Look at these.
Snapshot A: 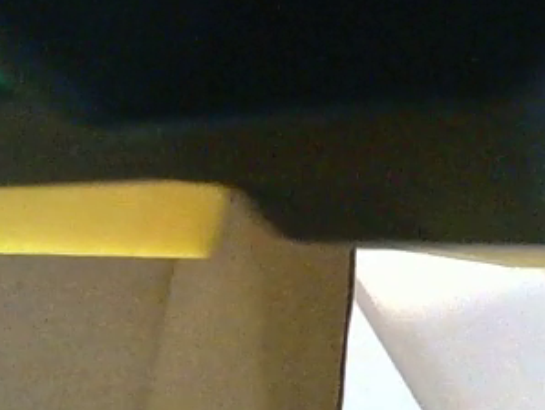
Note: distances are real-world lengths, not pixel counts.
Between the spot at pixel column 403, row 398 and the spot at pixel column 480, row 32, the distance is 19 inches.
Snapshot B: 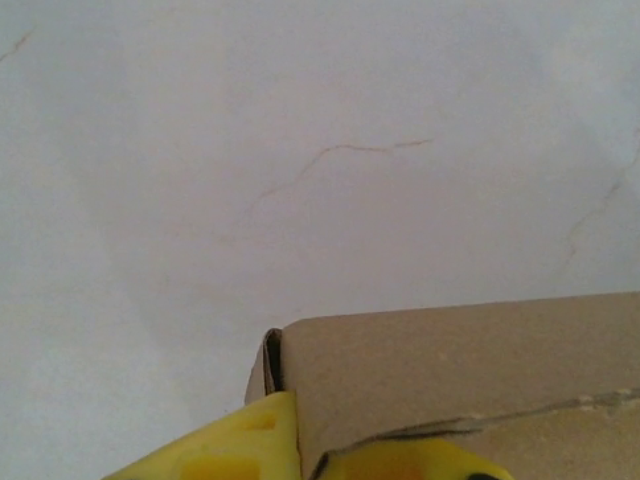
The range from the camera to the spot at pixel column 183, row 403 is 10 inches.
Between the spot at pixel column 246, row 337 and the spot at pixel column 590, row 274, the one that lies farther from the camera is the spot at pixel column 590, row 274.
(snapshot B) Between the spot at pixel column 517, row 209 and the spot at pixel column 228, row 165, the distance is 7 inches.
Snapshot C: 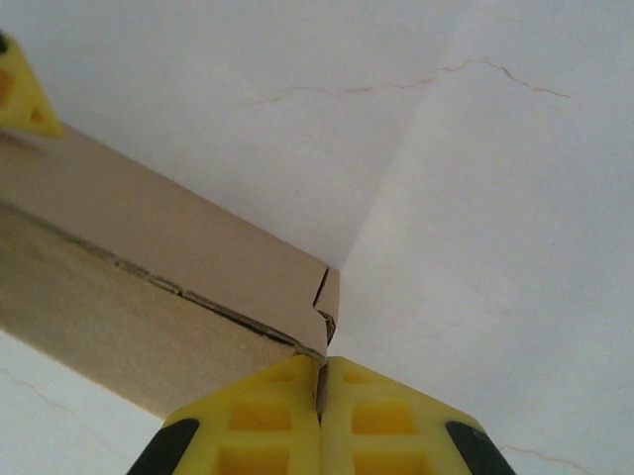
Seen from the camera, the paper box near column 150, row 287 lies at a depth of 5 inches.
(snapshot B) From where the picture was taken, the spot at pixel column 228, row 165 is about 12 inches away.
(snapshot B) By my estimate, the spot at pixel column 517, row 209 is 13 inches from the camera.
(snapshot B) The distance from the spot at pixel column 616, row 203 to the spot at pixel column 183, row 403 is 11 inches.
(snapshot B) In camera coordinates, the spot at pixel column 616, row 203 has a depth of 13 inches.
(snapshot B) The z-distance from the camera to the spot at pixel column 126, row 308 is 10 inches.
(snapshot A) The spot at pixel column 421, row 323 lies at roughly 19 inches from the camera.
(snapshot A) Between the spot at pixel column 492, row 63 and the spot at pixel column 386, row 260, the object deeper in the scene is the spot at pixel column 386, row 260.
